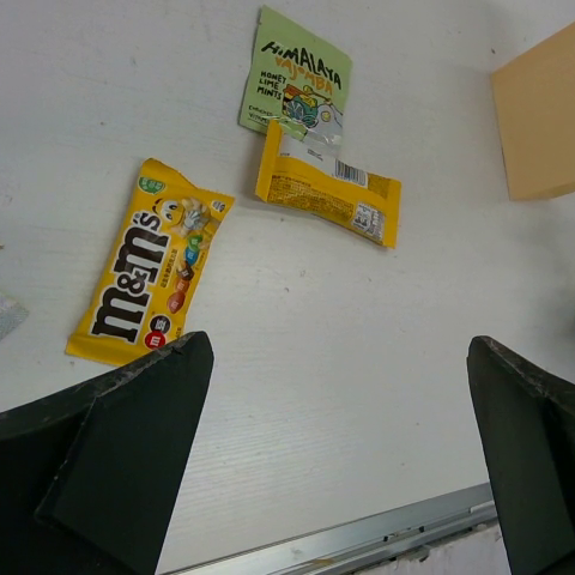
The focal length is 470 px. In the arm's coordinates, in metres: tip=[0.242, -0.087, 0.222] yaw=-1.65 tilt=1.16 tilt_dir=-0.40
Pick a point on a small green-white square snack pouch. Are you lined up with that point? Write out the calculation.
Small green-white square snack pouch: at (297, 86)
Where the gripper would land if lowered vertically: (170, 359)
Gap right in the picture ≈ 0.081 m
Gap up in the picture ≈ 0.224 m
Picture right, in the arm's axes = (cos(yaw), sin(yaw)) = (cos(-1.65), sin(-1.65)) = (-0.079, -0.997)
Picture up, in the arm's axes = (-sin(yaw), cos(yaw)) = (0.997, -0.079)
Move = gap right * picture right + gap up * picture up = 0.081 * (-0.079, -0.997) + 0.224 * (0.997, -0.079) = (0.217, -0.098) m
Goal = tip + move = (0.242, -0.087) + (0.217, -0.098) = (0.459, -0.185) m
Distance to move = sqrt(0.217^2 + (-0.098)^2) = 0.238 m
Lined up (within 0.02 m)? 0.238 >= 0.02, so no
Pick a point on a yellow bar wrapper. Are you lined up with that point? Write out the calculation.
Yellow bar wrapper: at (135, 314)
Where the gripper would land if lowered vertically: (170, 359)
Gap right in the picture ≈ -0.027 m
Gap up in the picture ≈ 0.028 m
Picture right, in the arm's axes = (cos(yaw), sin(yaw)) = (cos(-1.65), sin(-1.65)) = (-0.079, -0.997)
Picture up, in the arm's axes = (-sin(yaw), cos(yaw)) = (0.997, -0.079)
Move = gap right * picture right + gap up * picture up = -0.027 * (-0.079, -0.997) + 0.028 * (0.997, -0.079) = (0.030, 0.025) m
Goal = tip + move = (0.242, -0.087) + (0.030, 0.025) = (0.272, -0.062) m
Distance to move = sqrt(0.030^2 + 0.025^2) = 0.039 m
Lined up (within 0.02 m)? 0.039 >= 0.02, so no
